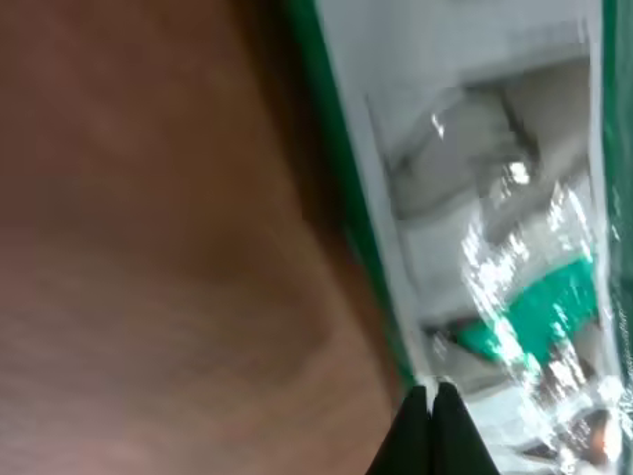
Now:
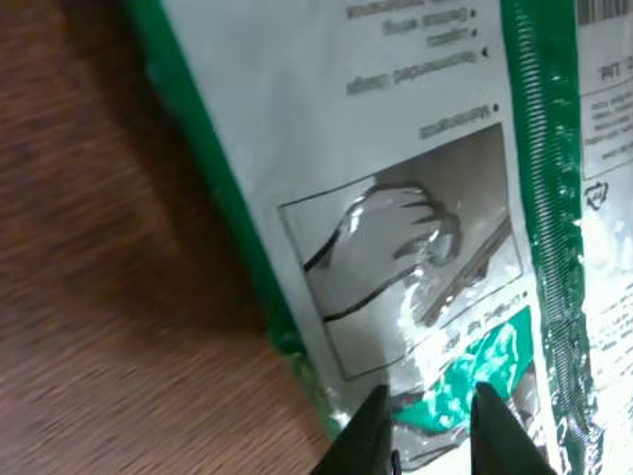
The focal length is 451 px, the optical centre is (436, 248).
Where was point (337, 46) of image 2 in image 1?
out of view
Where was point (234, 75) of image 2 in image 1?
out of view
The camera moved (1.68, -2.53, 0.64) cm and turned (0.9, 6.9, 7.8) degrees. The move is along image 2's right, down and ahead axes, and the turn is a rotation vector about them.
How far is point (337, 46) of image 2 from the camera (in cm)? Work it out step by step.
Match in image 1: out of view, so can't triangulate
Depth: about 7.7 cm
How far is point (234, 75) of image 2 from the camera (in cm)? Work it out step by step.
Match in image 1: out of view, so can't triangulate
Depth: about 6.9 cm
